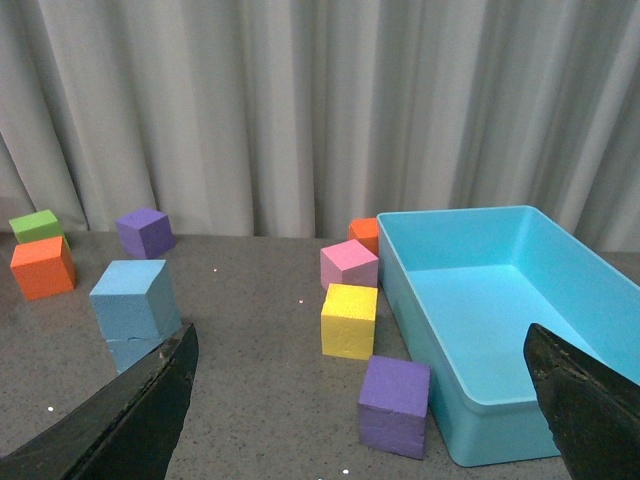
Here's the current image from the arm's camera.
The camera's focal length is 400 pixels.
The estimated depth of the surface at column 88, row 261 from the camera is 650 millimetres.
The distance between the lens and the surface at column 81, row 112 is 602 millimetres.
The distance between the lens and the purple cube at column 394, row 404 is 340 millimetres.
Taking the surface at column 213, row 438 as the reference, the surface at column 383, row 266 is farther away by 171 millimetres.
Measured in 3D, the distance from the surface at column 378, row 334 to the purple cube at column 394, row 404 is 161 millimetres.
